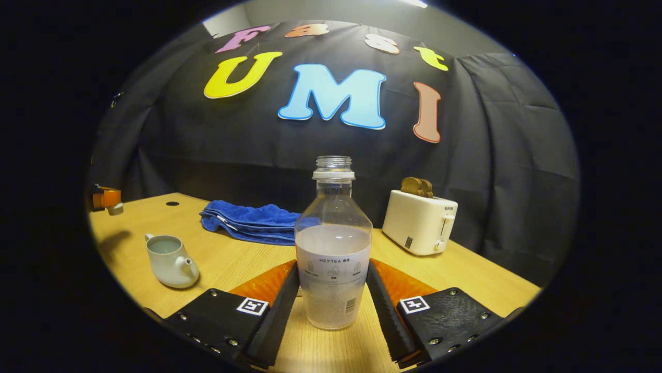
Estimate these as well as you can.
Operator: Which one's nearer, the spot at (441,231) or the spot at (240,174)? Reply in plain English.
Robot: Closer: the spot at (441,231)
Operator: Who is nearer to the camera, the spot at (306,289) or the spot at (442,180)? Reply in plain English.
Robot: The spot at (306,289) is closer.
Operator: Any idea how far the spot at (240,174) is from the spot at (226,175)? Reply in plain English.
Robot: Best guess: 2.3 inches.
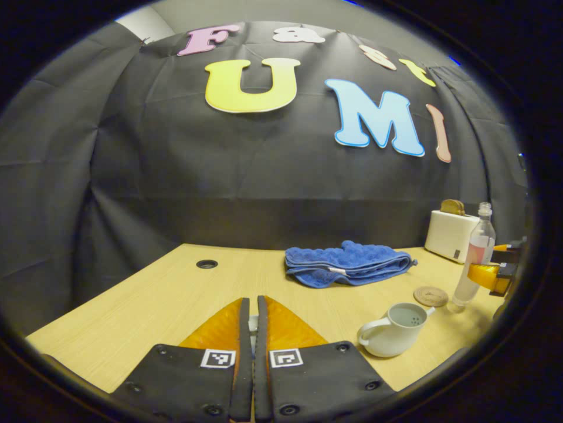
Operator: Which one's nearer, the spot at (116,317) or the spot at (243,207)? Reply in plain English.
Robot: Closer: the spot at (116,317)
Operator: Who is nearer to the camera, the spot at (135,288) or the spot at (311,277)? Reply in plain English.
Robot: The spot at (135,288) is closer.
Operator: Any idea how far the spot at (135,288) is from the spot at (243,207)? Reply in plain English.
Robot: Best guess: 15.2 inches.
